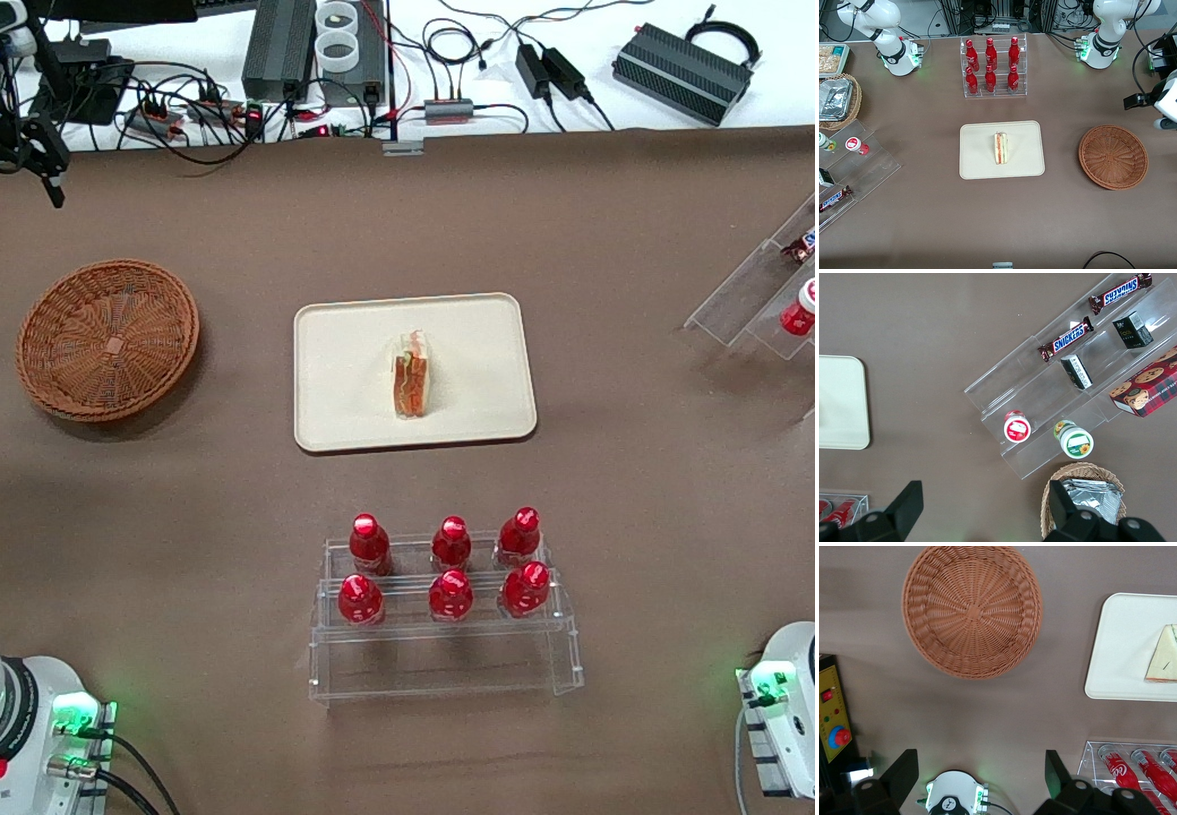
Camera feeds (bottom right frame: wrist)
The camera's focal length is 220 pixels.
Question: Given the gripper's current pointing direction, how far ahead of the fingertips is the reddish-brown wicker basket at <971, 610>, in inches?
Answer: 14.1 inches

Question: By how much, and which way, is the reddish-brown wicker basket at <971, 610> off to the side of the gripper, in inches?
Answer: 1.9 inches to the left

